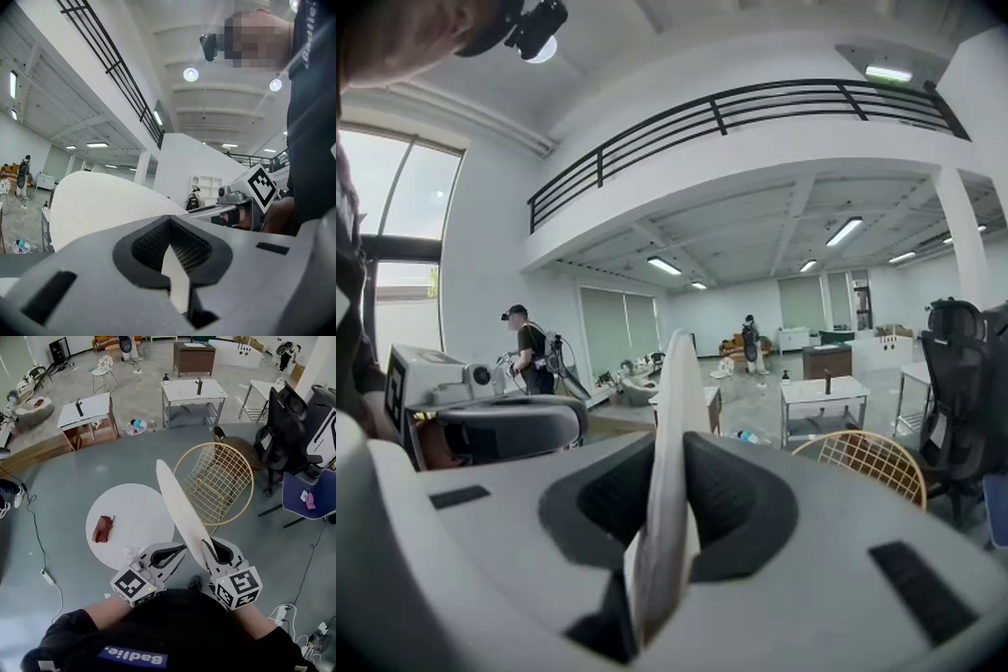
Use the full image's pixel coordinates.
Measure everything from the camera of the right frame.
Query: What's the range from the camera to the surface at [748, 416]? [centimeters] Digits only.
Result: 277.2
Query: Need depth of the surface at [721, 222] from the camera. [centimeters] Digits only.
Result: 273.1
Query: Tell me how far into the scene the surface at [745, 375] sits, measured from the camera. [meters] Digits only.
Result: 4.719
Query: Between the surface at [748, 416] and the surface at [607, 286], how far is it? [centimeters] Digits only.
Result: 412.1
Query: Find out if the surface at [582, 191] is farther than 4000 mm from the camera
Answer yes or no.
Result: no
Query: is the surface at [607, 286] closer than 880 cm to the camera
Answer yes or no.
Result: yes
